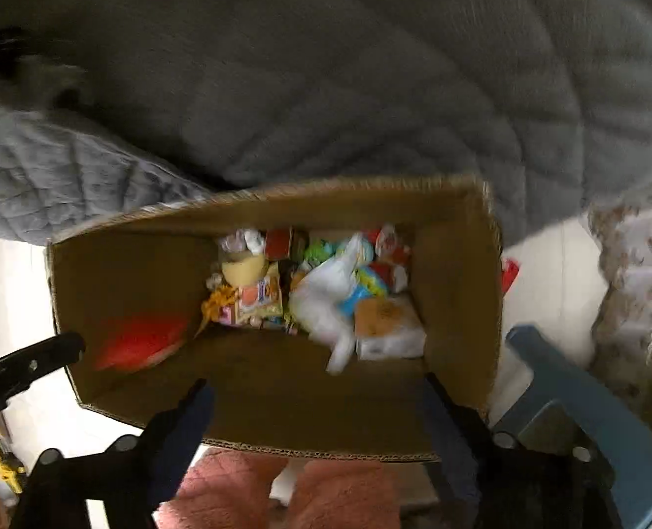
Q1. How much distance separates the camera from the spot at pixel 342,147 in cm?
A1. 19.6

Q2. How much distance separates the camera from the spot at pixel 361,193 in cm?
A2. 18.3

Q3. How much distance separates the camera from the spot at pixel 149,321 in cm?
A3. 36.6

Q4. How much distance separates the camera from the spot at pixel 361,431 in cm?
A4. 21.9

